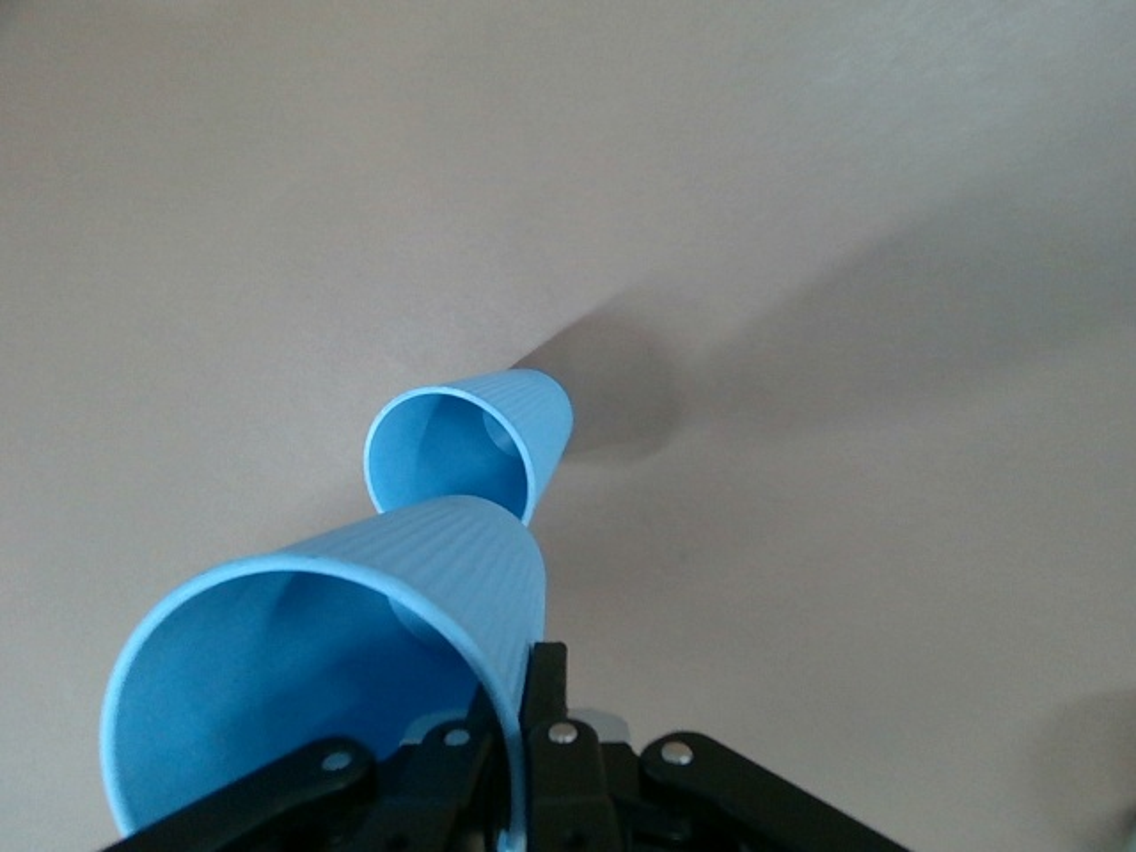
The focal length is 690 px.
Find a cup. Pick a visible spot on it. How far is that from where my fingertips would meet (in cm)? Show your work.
Where the fingertips would meet: pixel (527, 678), depth ≈ 16.4 cm
Cup: pixel (368, 629), depth ≈ 20.1 cm
Forward = object depth − fingertip depth = 20.1 − 16.4 = 3.7 cm
Right of the fingertips ≈ -4.9 cm
Down from the fingertips ≈ -0.1 cm
Straight-line distance = √(forward² + right² + down²) = √(3.7² + (-4.9)² + (-0.1)²) = 6.1 cm
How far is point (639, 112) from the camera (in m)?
0.342
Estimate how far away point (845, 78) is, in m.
0.312
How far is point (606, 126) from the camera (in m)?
0.348
